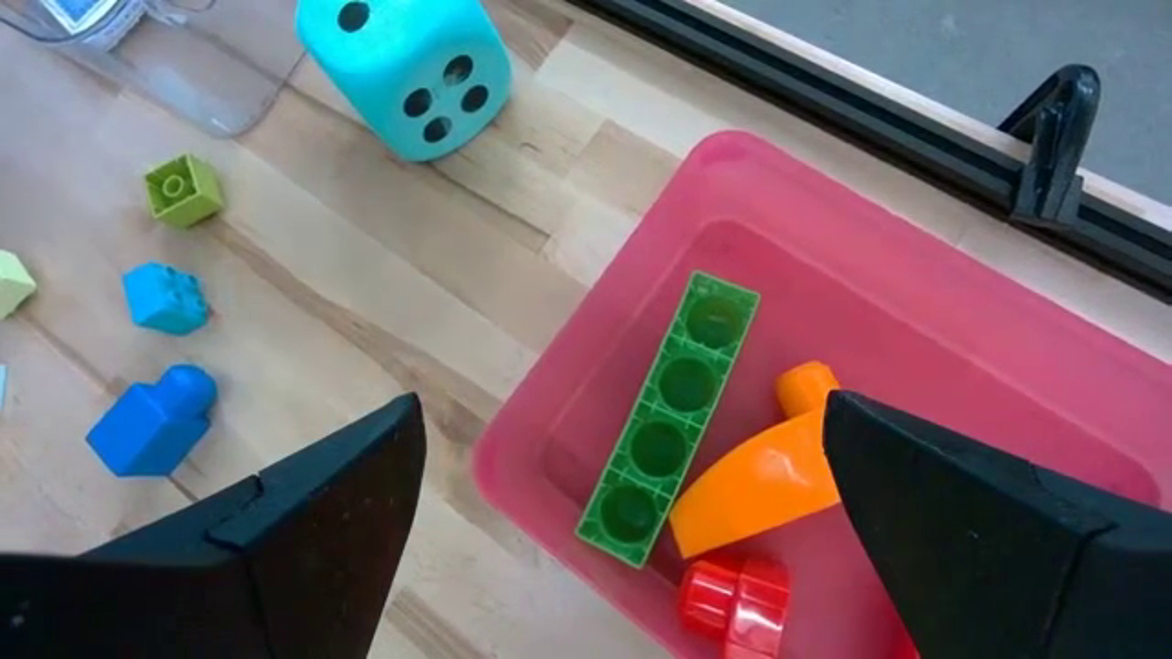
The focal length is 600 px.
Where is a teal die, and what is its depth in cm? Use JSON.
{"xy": [403, 70], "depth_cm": 27.6}
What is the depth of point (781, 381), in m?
0.268
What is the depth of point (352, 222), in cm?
34.7
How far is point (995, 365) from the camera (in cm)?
27.5
